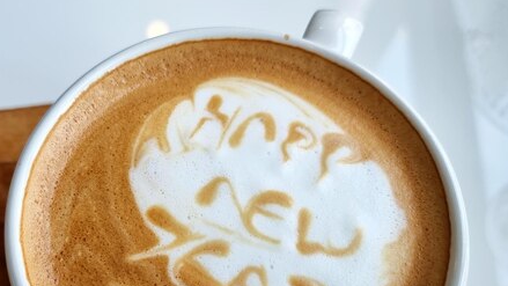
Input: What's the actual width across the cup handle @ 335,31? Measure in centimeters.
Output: 1.4 cm.
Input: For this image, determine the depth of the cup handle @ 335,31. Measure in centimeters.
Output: 27.0 cm.
